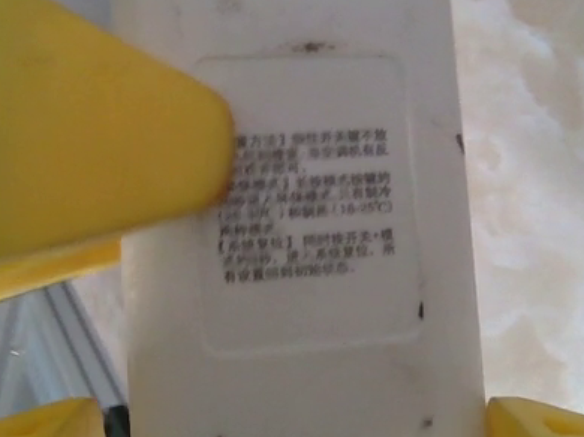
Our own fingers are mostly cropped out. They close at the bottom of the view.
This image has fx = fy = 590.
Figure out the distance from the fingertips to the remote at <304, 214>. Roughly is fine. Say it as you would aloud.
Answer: Thirty-five millimetres
